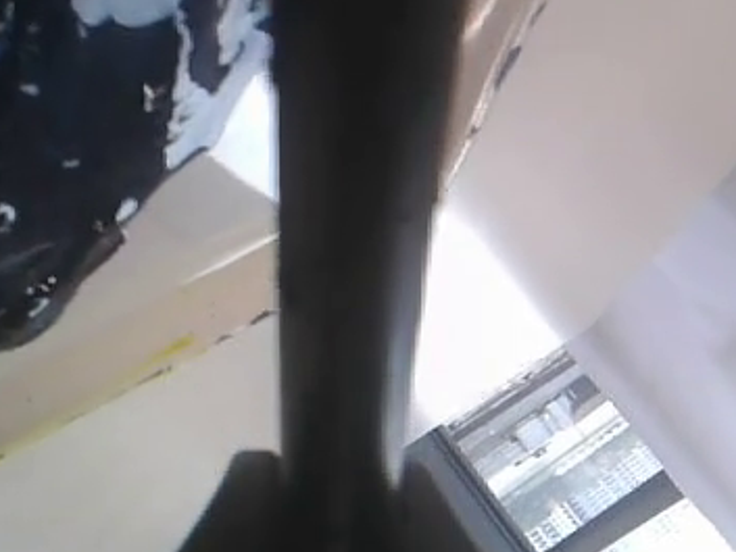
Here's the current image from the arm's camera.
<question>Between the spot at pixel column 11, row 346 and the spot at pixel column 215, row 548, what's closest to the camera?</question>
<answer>Should be the spot at pixel column 215, row 548.</answer>
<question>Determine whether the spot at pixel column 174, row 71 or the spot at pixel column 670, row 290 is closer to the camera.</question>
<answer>The spot at pixel column 174, row 71 is in front.</answer>
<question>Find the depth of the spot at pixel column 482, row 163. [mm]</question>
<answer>272 mm from the camera.</answer>
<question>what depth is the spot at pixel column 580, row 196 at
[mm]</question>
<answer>The depth is 374 mm.</answer>
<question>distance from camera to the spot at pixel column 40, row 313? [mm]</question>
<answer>Approximately 186 mm.</answer>
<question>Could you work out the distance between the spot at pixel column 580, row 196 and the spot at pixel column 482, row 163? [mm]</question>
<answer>111 mm</answer>
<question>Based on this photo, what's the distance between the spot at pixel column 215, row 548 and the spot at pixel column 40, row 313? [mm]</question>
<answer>About 105 mm apart.</answer>
